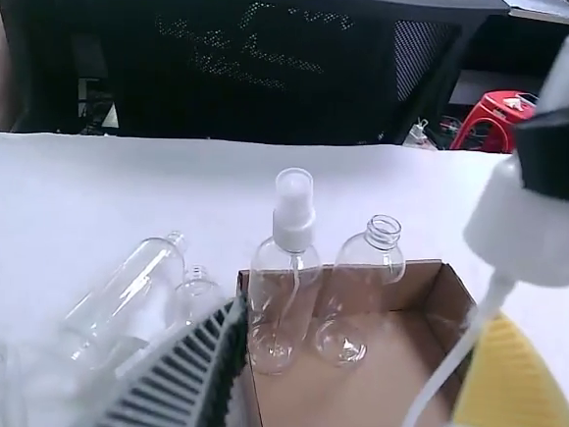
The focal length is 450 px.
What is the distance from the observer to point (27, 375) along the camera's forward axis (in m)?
0.24

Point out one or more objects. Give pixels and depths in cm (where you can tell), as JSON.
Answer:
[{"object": "uncapped bottle", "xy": [364, 295]}, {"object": "loose bottle", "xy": [123, 295], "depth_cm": 27.9}, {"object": "capped bottle", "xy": [282, 315]}, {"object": "cardboard box", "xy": [428, 286], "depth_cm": 31.5}]

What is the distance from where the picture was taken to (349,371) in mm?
280

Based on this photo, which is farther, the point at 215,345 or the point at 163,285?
the point at 163,285

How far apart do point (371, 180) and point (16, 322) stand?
0.965 ft

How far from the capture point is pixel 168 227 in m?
0.32

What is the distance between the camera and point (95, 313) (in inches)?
10.54

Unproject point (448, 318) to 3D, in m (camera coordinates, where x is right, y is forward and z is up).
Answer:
(0.112, 0.308, -0.072)

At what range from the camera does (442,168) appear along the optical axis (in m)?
0.44

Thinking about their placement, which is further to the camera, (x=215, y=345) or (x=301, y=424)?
(x=301, y=424)

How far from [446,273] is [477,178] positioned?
0.17 meters

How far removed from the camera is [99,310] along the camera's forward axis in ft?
0.89

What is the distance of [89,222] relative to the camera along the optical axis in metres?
0.31

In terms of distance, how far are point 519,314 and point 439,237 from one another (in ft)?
0.27

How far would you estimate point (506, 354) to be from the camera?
107 millimetres

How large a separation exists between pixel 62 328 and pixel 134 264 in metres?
0.06

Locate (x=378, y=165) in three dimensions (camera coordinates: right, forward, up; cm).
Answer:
(8.9, 42.4, 4.6)

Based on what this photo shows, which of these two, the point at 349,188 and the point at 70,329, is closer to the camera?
the point at 70,329
